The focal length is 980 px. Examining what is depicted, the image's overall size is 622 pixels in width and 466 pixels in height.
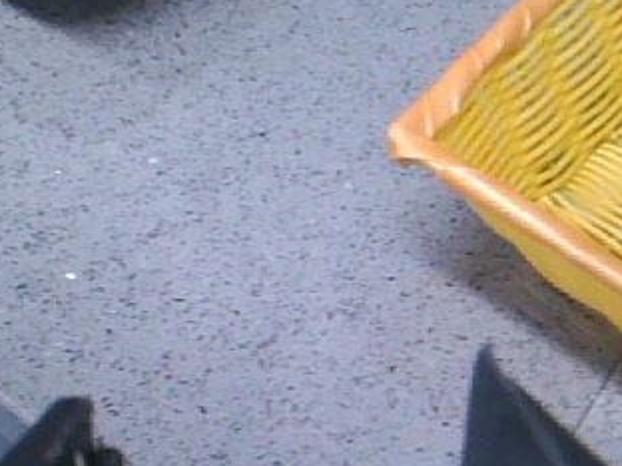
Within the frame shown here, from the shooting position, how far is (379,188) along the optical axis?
15.42 inches

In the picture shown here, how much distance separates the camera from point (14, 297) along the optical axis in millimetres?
357

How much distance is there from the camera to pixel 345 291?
0.362 metres

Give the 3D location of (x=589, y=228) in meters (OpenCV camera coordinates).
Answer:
(0.102, -0.002, 0.366)

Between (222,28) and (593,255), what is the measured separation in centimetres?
22.4

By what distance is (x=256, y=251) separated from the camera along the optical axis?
371mm

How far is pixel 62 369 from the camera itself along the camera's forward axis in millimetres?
340

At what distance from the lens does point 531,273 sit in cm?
36.8

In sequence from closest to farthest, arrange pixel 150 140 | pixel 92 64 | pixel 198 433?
pixel 198 433 → pixel 150 140 → pixel 92 64

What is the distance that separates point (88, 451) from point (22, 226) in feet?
0.971

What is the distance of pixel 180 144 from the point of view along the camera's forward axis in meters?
0.404

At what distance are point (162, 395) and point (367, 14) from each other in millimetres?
212

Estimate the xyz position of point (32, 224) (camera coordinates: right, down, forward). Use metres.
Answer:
(-0.108, -0.003, 0.377)

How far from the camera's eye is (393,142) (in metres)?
0.314

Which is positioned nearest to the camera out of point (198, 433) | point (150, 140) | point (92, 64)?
point (198, 433)

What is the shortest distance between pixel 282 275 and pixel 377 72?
4.59 inches

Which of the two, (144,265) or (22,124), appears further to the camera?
(22,124)

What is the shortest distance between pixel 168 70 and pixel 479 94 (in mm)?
154

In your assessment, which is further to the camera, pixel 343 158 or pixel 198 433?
pixel 343 158

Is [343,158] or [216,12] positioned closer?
[343,158]

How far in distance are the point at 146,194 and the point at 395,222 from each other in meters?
0.099

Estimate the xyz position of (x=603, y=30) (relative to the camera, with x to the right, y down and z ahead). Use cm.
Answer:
(11.4, -7.9, 38.8)

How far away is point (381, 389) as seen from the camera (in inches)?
13.30
